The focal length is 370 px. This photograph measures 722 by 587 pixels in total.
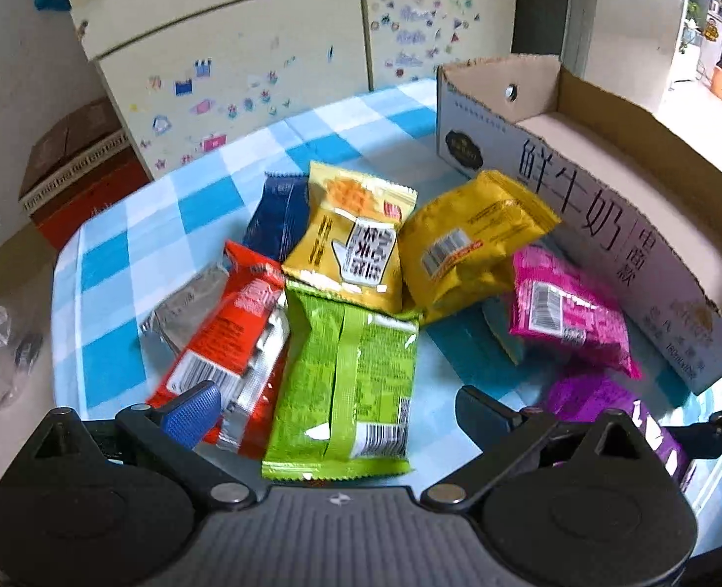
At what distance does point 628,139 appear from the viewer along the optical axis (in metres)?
0.279

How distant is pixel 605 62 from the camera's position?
0.408 m

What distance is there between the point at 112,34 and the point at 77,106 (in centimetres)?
52.3

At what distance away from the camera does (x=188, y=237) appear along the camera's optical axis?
0.267 m

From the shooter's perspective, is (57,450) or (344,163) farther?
(344,163)

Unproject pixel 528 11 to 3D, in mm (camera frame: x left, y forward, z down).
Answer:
(-282, 421, -460)

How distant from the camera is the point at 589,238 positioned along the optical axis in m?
0.199

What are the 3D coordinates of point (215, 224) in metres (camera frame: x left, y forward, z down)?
(0.115, 0.271, -0.055)

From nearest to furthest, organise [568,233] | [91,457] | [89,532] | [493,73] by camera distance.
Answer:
[89,532], [91,457], [568,233], [493,73]

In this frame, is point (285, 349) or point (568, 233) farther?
point (568, 233)

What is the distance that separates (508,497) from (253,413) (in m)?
0.116

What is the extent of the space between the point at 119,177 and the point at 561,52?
71.5 cm

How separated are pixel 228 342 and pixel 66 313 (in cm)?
20.4

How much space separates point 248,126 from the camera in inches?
13.46

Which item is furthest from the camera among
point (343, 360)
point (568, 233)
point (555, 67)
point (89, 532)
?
point (555, 67)

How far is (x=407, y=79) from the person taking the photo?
39.9 centimetres

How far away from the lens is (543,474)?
0.062 m

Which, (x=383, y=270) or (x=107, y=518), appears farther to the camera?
(x=383, y=270)

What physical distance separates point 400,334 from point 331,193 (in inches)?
3.18

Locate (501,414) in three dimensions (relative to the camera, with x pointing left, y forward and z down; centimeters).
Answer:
(-4.3, 10.2, 3.7)

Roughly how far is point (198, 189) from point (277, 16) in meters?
0.187

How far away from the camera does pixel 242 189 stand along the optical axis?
293mm

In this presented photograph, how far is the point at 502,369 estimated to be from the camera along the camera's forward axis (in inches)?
7.35
